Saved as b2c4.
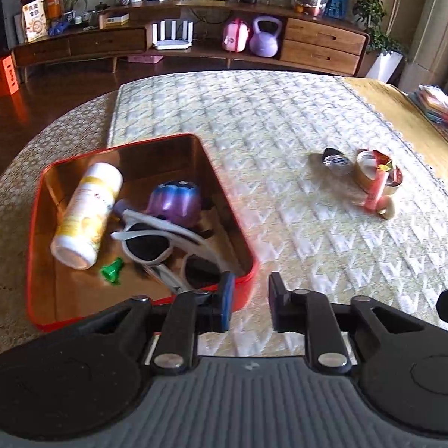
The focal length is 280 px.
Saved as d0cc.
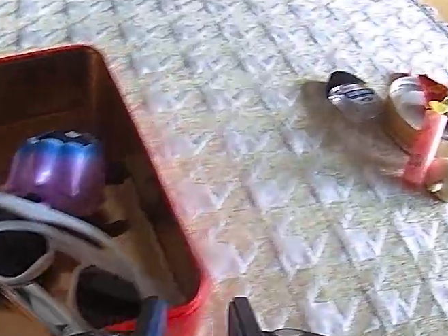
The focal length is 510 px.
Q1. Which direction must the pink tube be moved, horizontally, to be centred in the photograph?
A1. Left

